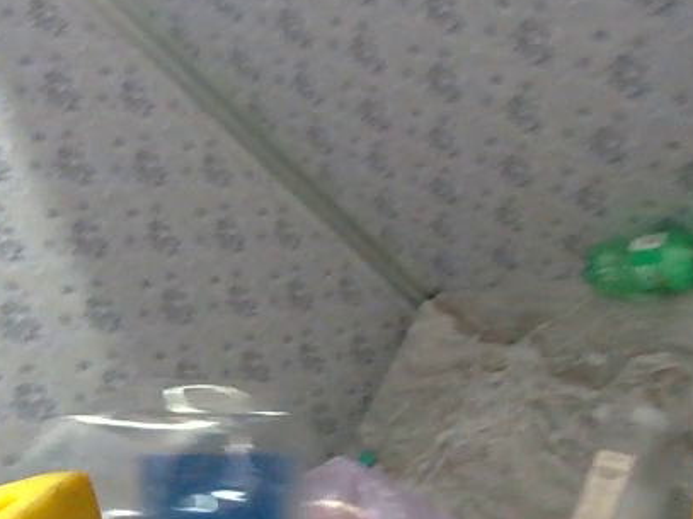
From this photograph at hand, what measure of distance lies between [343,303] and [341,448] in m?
0.204

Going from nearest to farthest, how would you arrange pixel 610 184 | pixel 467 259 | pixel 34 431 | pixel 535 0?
1. pixel 535 0
2. pixel 610 184
3. pixel 34 431
4. pixel 467 259

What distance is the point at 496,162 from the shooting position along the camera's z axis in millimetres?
722

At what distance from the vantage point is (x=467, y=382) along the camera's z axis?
807 millimetres

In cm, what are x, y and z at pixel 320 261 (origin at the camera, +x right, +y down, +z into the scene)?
(-3.5, 0.2, 95.3)

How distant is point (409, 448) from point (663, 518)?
1.107 ft

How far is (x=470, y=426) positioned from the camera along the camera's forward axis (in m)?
0.753

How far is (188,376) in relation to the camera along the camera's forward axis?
0.828 metres

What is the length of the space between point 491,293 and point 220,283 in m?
0.358

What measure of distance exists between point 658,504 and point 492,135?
383 mm

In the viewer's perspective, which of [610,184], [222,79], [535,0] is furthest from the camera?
[222,79]

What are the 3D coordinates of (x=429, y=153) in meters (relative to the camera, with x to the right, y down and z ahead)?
(0.097, -0.123, 0.767)

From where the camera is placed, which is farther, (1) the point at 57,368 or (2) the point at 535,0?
(1) the point at 57,368

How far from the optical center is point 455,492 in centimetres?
70.5

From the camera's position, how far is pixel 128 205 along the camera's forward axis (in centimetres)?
81.0

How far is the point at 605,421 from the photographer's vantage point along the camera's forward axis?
0.623 m

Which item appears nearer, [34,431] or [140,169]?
[34,431]

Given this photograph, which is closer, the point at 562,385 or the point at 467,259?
the point at 562,385

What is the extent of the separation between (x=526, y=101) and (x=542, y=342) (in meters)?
0.285

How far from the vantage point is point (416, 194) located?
844mm

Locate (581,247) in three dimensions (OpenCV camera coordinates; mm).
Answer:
(276, -14, 764)

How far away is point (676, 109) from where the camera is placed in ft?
1.809

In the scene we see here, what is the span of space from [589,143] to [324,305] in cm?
45.2
